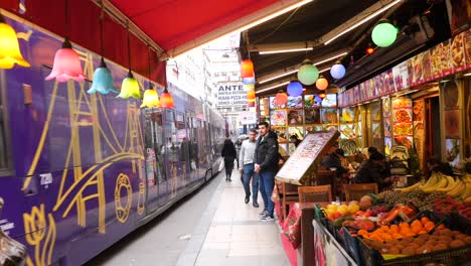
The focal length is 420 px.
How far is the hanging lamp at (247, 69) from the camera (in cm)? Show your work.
Edge pixels: (247, 58), (247, 77)
True size ≈ 41.4 cm
Size in pixels = 77 - 58 = 19 px
Distance = focal length × true size / size in pixels = 420 × 41.4 / 19 = 915.2 cm
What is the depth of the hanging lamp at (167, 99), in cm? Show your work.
Edge pixels: (166, 87), (166, 108)
True size ≈ 41.1 cm
Size in pixels = 108 - 87 = 21 px
Distance = focal length × true size / size in pixels = 420 × 41.1 / 21 = 822.0 cm
